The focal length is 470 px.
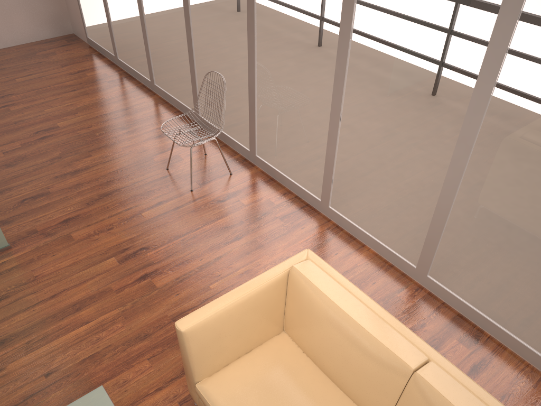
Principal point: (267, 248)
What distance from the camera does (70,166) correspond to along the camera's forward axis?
15.0 feet

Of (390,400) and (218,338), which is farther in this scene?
(218,338)

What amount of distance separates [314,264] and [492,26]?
1.46 meters

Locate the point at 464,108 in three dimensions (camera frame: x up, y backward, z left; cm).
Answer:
(78, -259, -110)

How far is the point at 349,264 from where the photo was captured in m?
3.62

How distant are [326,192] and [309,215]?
28 cm

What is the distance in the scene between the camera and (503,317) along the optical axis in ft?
9.81

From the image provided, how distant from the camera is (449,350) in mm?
3052

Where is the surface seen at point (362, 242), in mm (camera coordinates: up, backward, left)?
(44, -3806, -776)

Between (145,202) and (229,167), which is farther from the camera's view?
(229,167)

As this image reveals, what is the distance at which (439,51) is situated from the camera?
8.41 ft

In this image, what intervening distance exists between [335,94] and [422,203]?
99cm

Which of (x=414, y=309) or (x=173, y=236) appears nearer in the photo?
(x=414, y=309)

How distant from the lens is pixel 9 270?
3542mm

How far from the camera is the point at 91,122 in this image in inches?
206

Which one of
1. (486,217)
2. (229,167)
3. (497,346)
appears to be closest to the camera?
(486,217)

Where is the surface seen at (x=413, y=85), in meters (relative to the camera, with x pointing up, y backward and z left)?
(0.97, -2.79, -0.88)

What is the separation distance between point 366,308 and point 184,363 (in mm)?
970

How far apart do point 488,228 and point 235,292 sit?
159 centimetres

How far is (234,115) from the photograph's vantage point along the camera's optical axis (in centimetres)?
454

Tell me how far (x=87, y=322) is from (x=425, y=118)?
2.56 meters

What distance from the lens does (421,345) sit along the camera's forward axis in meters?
2.11

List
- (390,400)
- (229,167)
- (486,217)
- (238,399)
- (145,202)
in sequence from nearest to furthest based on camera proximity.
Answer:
(390,400)
(238,399)
(486,217)
(145,202)
(229,167)
